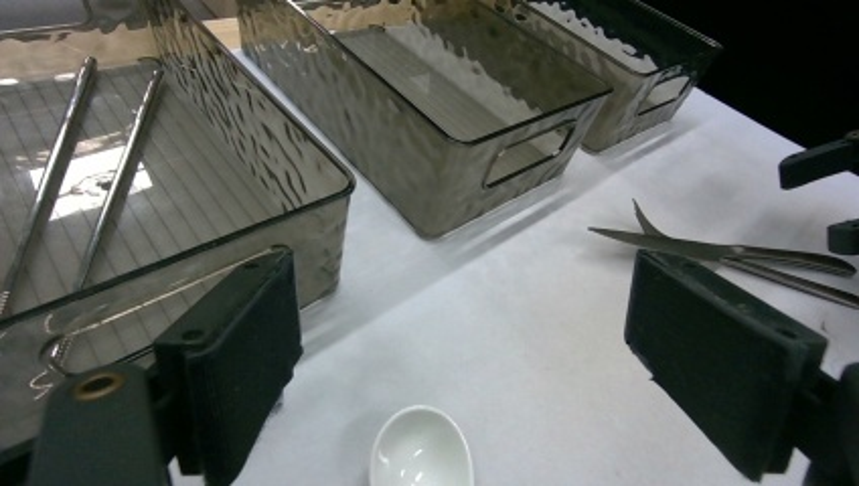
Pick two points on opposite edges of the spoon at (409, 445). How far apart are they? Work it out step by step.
Actual span: about 3.9 cm
Edge pixels: (373, 445), (466, 445)
Span in the image = 466 - 373 = 93 px
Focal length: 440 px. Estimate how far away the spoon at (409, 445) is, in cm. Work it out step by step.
Depth = focal length * actual span / span in the image = 440 * 3.9 / 93 = 18.5 cm
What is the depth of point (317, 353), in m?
0.213
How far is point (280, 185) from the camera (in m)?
0.249
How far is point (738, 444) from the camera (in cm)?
7.0
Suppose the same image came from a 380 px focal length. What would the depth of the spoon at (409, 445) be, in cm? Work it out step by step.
Depth = focal length * actual span / span in the image = 380 * 3.9 / 93 = 15.9 cm
